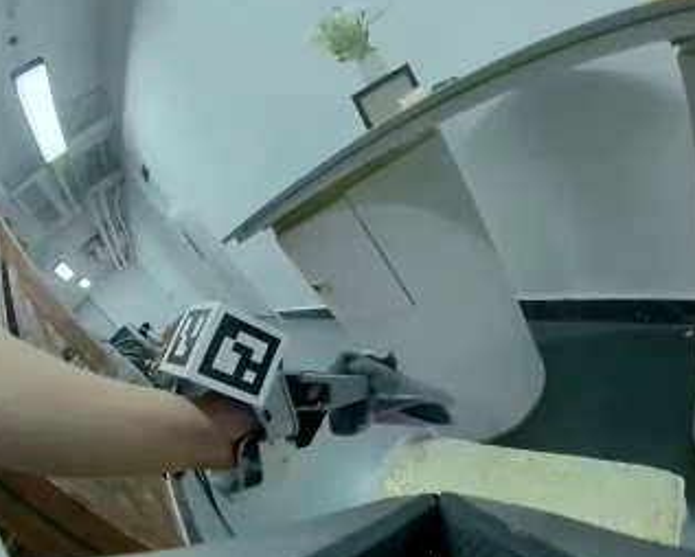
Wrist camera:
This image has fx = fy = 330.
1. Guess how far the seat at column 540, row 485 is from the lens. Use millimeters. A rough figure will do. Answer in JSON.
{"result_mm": 237}
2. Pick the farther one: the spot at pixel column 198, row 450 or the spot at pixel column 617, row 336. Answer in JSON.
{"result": "spot at pixel column 617, row 336"}
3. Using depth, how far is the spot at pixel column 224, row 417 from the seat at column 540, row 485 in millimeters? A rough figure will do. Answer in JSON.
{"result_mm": 296}
